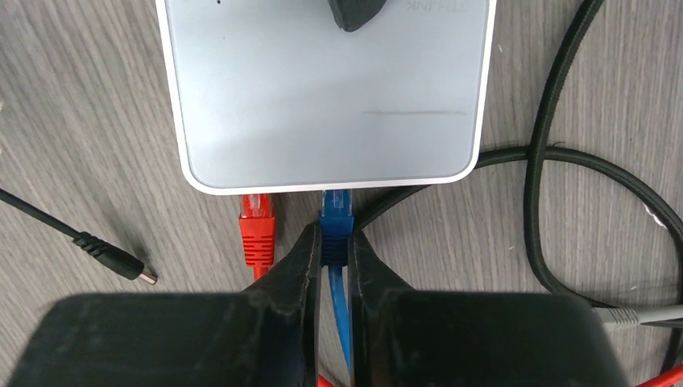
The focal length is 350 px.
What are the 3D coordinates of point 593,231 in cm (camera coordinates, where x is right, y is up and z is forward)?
(12.7, -1.9, 17.5)

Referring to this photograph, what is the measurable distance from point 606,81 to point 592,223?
6.9 centimetres

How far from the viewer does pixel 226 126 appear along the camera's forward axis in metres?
0.11

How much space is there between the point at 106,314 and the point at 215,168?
0.09 meters

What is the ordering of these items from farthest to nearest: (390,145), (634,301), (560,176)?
(634,301)
(560,176)
(390,145)

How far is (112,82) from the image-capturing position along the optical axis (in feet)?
0.40

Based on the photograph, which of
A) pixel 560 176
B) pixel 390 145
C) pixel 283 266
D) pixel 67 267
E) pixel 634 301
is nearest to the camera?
pixel 283 266

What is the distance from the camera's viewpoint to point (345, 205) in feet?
0.43

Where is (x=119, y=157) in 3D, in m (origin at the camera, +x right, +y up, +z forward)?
(-0.084, 0.014, 0.130)

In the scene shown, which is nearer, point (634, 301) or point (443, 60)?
point (443, 60)

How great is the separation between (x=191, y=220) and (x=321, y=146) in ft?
0.22

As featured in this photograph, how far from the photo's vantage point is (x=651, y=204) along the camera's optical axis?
0.17 metres

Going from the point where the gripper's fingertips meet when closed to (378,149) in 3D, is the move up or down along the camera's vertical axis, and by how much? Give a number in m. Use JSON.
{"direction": "up", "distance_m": 0.032}

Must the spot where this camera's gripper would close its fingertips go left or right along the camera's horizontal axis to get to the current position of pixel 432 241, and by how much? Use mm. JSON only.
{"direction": "right", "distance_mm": 44}

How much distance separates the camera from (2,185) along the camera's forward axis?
127 mm

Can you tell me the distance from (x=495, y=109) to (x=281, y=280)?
11.4 cm

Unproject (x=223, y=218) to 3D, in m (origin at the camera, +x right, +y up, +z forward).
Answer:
(-0.050, -0.010, 0.144)

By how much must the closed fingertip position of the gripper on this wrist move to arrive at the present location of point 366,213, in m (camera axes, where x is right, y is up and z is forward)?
(0.013, 0.009, 0.002)

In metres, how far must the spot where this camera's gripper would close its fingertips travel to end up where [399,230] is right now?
0.03

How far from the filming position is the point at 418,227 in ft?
0.52

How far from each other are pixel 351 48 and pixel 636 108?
138 mm

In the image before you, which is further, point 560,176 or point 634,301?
point 634,301

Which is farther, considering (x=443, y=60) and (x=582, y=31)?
(x=582, y=31)

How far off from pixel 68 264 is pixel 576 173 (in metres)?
0.23

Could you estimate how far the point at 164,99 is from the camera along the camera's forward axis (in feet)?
0.41

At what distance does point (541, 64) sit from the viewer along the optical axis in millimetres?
142

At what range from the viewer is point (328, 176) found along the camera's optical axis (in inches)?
4.73
